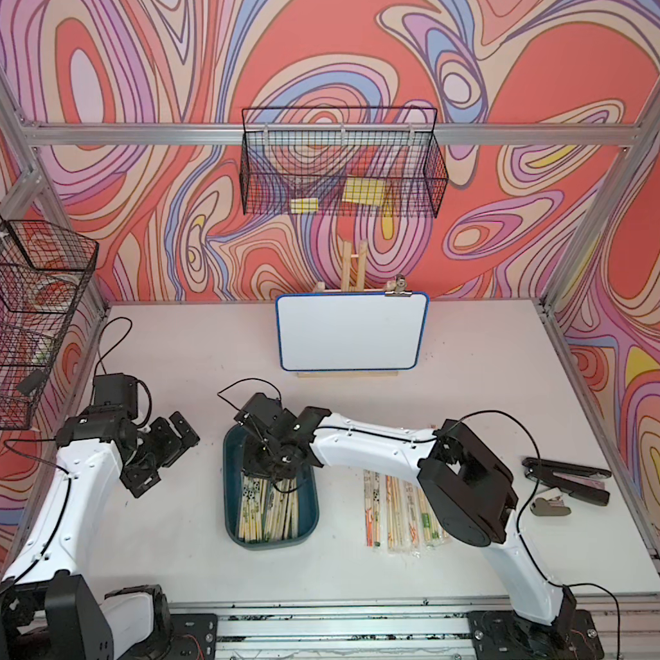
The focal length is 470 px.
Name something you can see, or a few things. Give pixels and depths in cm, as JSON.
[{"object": "red green chopstick pack", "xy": [395, 493], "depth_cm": 90.2}, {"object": "yellow note small", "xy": [297, 206], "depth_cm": 84.4}, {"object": "white board blue frame", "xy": [336, 331], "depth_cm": 96.4}, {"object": "yellow note large", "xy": [358, 190], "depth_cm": 91.3}, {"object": "metal binder clip", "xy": [396, 288], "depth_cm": 88.3}, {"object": "wooden easel", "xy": [346, 288], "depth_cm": 91.6}]
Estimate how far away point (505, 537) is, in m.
0.562
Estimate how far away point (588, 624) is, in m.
0.756
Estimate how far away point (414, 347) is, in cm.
99.3
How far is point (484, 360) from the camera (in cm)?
111.6
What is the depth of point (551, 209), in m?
1.061
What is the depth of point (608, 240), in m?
1.035
